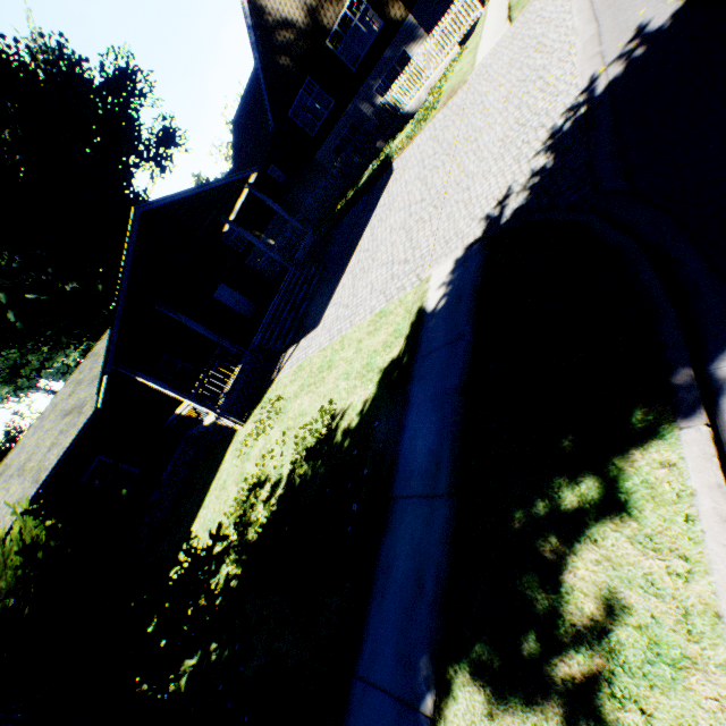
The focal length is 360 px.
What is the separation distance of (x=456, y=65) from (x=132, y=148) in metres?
30.5

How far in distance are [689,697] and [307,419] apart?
727 cm

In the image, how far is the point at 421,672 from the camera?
3146 mm

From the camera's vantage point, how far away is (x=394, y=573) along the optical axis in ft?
12.9

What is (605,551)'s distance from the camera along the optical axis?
8.31ft

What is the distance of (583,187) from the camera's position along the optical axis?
15.8ft

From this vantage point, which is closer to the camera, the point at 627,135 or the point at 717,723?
the point at 717,723

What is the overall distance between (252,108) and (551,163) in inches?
1425

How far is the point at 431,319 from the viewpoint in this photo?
19.9 ft

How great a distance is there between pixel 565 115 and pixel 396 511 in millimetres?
6907

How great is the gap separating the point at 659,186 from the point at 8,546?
992cm

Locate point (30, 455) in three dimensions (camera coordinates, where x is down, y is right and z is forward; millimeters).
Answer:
(3715, -13378, 14586)

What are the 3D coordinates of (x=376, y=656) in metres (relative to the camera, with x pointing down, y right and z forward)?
(2.90, 0.13, 3.59)

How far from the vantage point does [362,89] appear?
73.0ft

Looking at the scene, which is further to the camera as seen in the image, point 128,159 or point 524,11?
point 128,159

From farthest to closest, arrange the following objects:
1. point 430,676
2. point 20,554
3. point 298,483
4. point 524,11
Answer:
1. point 524,11
2. point 298,483
3. point 20,554
4. point 430,676

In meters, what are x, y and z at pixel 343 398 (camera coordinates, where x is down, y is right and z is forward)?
(0.74, -0.41, 7.54)

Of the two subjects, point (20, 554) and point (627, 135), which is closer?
point (20, 554)

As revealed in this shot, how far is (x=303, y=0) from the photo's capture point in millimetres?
19562

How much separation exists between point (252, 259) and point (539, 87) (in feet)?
110

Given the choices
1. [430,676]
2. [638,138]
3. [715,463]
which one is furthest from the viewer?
[638,138]

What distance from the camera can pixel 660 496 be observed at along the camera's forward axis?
2.44 m

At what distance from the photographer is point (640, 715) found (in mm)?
2021
